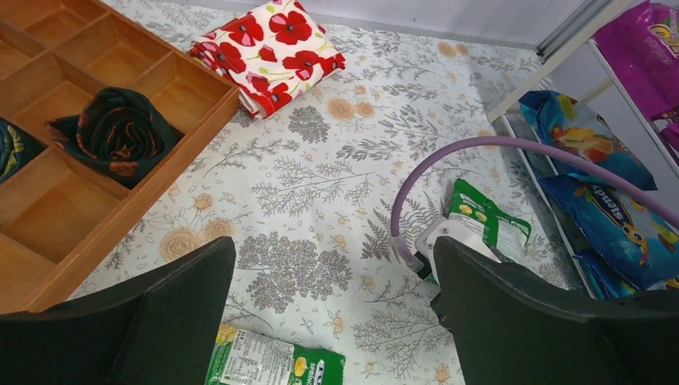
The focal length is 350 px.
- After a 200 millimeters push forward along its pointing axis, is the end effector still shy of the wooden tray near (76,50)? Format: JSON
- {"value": true}
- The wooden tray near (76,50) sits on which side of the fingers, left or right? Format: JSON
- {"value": "left"}
